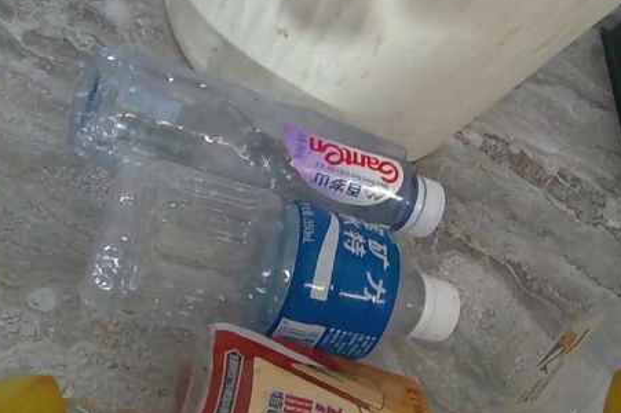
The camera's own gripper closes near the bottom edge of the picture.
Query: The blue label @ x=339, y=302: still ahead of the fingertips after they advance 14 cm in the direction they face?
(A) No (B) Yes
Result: A
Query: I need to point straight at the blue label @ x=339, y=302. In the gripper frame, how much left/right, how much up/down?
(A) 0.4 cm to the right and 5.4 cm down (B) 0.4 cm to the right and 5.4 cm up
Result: A
